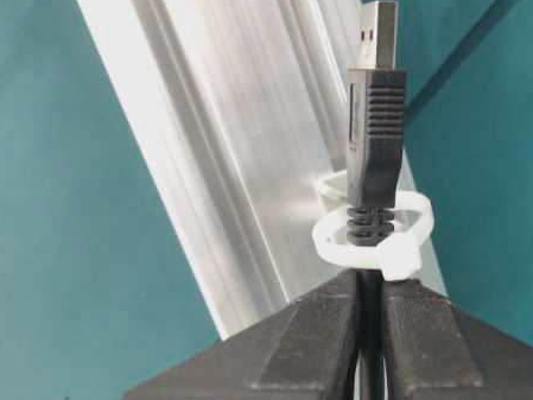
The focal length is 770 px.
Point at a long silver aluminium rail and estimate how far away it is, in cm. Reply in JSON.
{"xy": [226, 61], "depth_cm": 17.5}
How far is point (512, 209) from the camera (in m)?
0.234
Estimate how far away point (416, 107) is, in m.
0.217
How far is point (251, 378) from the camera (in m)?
0.097
